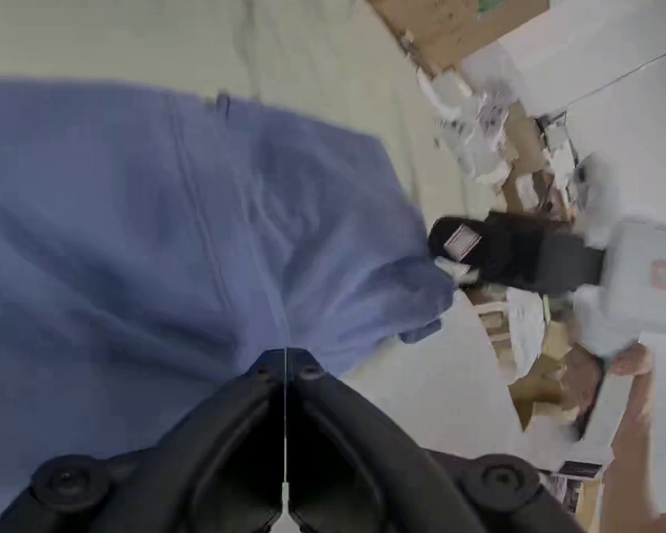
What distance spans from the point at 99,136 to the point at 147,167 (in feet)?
0.097

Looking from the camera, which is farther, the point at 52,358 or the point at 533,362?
the point at 533,362

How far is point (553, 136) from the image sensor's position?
200.7 centimetres

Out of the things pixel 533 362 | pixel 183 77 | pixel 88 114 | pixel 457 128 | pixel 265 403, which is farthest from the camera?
pixel 533 362

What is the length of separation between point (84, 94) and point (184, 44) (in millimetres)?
87

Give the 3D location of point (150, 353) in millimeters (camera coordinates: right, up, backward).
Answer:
(-79, -42, -121)

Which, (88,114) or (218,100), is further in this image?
(218,100)

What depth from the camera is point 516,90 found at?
3.496ft

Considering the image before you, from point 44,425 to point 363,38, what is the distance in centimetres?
57.7

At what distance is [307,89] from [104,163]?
198 mm

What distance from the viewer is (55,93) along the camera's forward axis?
9.5cm

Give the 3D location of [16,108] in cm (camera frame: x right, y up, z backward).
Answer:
(-14.3, 6.8, -7.9)

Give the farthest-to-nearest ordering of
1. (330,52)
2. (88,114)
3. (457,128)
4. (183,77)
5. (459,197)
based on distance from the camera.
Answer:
(457,128) > (459,197) > (330,52) > (183,77) > (88,114)

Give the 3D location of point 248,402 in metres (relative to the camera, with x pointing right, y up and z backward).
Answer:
(-0.022, -0.037, -0.079)

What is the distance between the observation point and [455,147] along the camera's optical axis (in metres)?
0.606

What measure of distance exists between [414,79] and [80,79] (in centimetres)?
61.6

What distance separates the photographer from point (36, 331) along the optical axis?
0.286ft

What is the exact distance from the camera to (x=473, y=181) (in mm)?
649

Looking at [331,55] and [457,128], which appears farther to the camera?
[457,128]

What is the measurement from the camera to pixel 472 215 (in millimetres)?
550

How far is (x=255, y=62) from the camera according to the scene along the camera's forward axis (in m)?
0.208

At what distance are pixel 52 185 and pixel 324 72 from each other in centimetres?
27.9

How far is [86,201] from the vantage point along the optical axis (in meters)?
0.105
